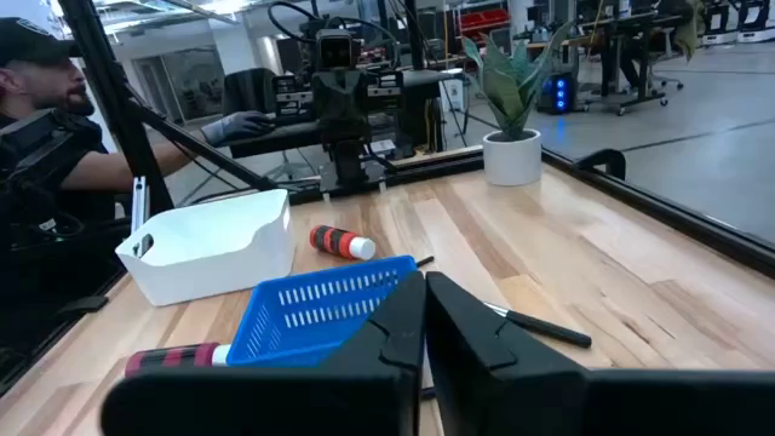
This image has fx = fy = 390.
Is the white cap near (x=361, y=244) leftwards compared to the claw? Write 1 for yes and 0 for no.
1

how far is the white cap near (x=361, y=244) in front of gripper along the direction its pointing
~13.8 in

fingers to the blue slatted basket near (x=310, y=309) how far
~11.8 in

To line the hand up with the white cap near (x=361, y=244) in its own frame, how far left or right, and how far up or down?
left: 1.7 in / down: 5.6 in

